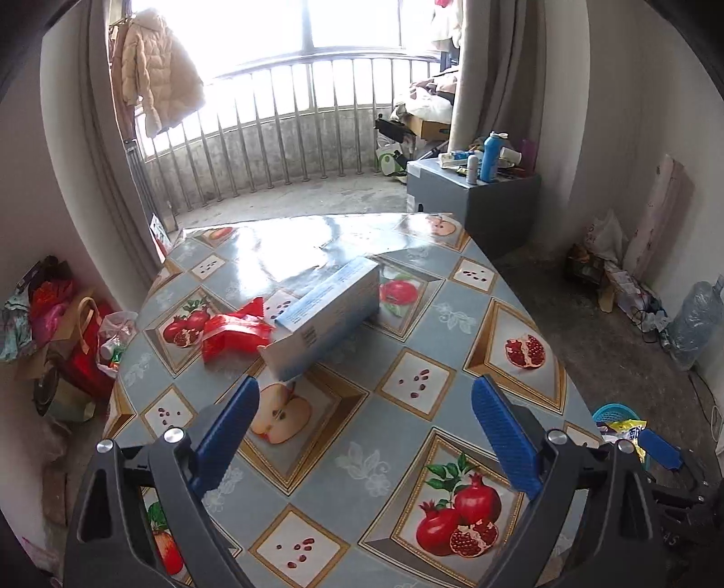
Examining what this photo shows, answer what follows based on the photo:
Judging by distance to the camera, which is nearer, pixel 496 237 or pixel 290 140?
pixel 496 237

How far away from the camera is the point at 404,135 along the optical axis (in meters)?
1.484

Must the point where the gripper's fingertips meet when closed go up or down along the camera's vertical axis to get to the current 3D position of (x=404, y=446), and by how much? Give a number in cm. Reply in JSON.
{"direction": "down", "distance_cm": 9.6}

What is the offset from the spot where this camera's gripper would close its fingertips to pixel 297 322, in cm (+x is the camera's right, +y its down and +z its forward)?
(-6.0, -1.9, 12.4)

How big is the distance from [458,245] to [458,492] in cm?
38.4

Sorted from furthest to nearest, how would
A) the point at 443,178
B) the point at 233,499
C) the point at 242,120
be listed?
the point at 242,120 > the point at 443,178 > the point at 233,499

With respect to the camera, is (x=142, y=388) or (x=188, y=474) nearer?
(x=188, y=474)

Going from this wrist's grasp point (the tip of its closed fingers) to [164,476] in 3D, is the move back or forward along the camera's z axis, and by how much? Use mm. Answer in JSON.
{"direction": "back", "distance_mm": 84}

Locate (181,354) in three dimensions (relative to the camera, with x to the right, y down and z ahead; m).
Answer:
(-0.248, 0.066, 0.319)

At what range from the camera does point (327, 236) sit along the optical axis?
495mm

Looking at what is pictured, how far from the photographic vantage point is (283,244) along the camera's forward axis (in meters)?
0.489

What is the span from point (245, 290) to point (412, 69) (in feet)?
7.176

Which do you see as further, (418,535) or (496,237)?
(496,237)

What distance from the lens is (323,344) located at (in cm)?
29.7

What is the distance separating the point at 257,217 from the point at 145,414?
1.616 m

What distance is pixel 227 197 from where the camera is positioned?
1977mm

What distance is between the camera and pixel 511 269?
3.733 feet

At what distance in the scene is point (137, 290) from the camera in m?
0.996

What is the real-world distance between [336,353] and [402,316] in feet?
0.314

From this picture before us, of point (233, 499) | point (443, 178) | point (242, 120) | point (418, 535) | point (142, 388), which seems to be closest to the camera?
point (418, 535)

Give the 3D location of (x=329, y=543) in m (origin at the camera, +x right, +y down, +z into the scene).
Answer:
(-0.028, 0.201, 0.171)

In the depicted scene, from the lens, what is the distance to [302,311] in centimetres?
26.6

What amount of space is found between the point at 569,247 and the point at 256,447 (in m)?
1.551

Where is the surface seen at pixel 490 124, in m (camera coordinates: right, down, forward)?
(0.628, -0.893, 1.050)

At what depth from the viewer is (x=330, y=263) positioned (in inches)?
17.14

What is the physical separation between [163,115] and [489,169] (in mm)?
1760

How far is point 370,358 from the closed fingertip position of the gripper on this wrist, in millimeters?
180
